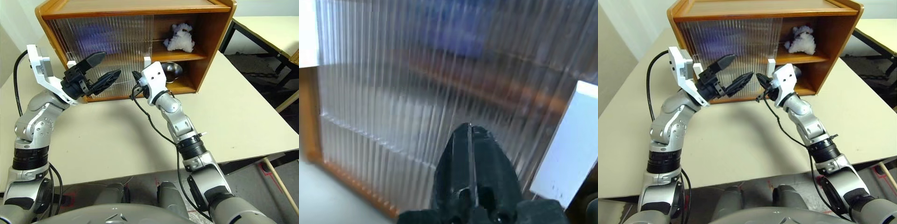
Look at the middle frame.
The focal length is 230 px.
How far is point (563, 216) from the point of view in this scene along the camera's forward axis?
0.06 m

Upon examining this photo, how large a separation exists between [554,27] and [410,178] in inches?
5.54

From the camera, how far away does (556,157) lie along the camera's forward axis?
109 millimetres

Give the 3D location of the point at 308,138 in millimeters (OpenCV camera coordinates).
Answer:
(-133, 25, 212)

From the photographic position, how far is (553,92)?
112 millimetres

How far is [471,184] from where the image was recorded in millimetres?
69

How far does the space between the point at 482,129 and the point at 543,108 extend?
1.54 inches

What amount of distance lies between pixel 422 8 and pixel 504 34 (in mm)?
52

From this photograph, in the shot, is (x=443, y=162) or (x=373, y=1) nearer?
(x=443, y=162)

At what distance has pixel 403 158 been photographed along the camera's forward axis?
177mm

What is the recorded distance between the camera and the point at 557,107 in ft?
0.37

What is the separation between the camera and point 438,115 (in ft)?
0.49

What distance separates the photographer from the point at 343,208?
22.1 centimetres

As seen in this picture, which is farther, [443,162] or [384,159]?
[384,159]

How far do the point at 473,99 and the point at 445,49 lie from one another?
0.03 meters

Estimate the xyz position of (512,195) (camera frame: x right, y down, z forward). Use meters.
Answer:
(0.019, 0.025, 0.068)

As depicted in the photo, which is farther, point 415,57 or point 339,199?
point 339,199

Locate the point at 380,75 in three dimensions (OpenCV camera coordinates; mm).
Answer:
(-49, -26, 164)

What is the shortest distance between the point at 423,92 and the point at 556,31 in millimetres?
84

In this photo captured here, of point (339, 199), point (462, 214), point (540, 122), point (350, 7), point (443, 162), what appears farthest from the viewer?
point (339, 199)

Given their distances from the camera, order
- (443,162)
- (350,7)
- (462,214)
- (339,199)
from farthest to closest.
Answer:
(339,199), (350,7), (443,162), (462,214)

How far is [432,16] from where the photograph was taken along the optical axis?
0.13 meters

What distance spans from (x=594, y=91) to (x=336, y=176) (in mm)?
245
